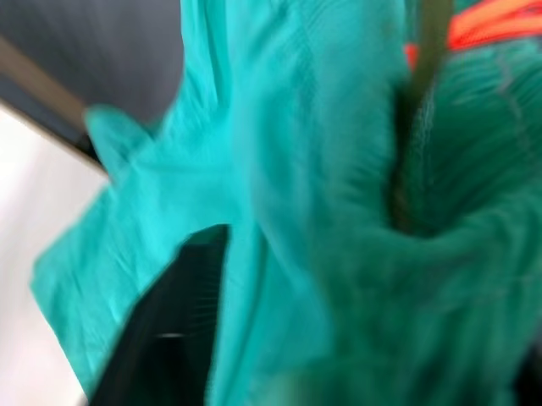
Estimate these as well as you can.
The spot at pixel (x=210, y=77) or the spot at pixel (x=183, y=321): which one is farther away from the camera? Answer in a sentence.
The spot at pixel (x=210, y=77) sits farther back.
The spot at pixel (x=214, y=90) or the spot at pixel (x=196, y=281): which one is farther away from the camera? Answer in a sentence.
The spot at pixel (x=214, y=90) sits farther back.
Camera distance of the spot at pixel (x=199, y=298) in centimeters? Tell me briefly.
About 7.4 centimetres from the camera.
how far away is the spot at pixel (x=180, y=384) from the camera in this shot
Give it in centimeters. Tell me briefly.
6.9 centimetres or so.
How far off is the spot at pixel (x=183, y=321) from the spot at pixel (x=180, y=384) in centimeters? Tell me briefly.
About 1.4 centimetres.
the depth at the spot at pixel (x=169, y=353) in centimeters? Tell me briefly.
Depth: 6.5 centimetres.
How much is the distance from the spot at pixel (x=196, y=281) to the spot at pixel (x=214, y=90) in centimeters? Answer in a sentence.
I'd say 11.8 centimetres.
